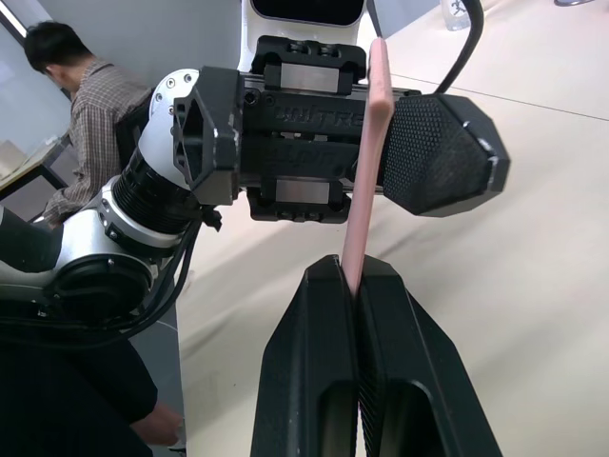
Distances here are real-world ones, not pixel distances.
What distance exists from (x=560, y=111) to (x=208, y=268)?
0.369 meters

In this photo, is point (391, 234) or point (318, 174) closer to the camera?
point (318, 174)

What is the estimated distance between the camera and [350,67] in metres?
0.135

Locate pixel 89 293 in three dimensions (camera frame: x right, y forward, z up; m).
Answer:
(-0.148, 0.257, -0.044)

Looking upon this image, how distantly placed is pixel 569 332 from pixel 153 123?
261 millimetres

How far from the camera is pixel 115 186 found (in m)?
0.258

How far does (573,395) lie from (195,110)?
8.11 inches

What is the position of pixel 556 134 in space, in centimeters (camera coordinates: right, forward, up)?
(21.3, 31.4, 8.1)

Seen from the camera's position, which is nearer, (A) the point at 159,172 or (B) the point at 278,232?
(A) the point at 159,172

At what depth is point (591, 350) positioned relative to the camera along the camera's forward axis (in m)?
0.186

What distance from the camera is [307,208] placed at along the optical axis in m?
0.148

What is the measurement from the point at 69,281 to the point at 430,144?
0.829 ft

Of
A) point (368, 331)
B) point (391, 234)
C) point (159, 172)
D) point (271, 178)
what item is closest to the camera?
point (368, 331)

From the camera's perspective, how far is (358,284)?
7.5 centimetres

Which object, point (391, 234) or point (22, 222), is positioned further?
point (391, 234)

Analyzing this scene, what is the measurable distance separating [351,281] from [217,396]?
237mm

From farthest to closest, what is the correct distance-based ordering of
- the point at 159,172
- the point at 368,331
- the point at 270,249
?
the point at 270,249
the point at 159,172
the point at 368,331

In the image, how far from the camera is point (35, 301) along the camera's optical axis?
255 millimetres

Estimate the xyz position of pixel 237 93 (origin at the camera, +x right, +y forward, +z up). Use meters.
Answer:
(-0.020, 0.111, 0.040)

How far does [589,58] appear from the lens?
1.215 feet

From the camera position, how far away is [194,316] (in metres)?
0.354

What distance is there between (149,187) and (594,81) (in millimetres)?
396

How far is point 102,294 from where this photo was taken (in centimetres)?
26.2
